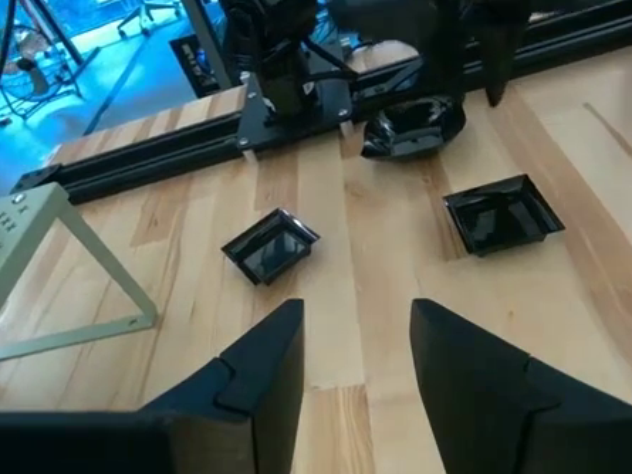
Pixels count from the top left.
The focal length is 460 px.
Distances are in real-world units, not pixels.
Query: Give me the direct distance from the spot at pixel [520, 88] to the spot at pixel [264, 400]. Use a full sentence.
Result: From the spot at pixel [520, 88] to the spot at pixel [264, 400] it is 45.9 cm.
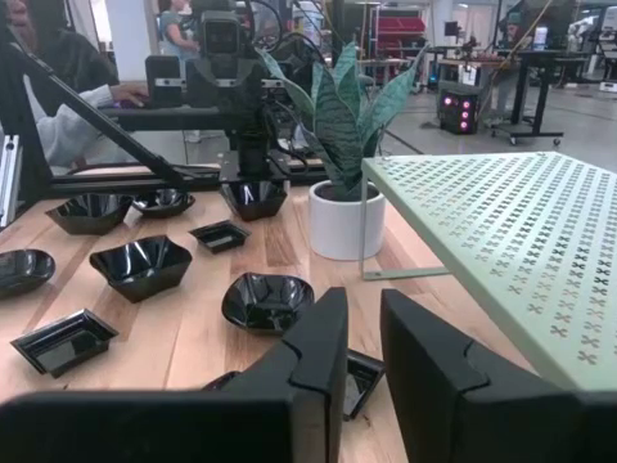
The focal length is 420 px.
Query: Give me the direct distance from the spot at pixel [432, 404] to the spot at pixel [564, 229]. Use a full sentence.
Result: From the spot at pixel [432, 404] to the spot at pixel [564, 229] it is 24.2 cm.
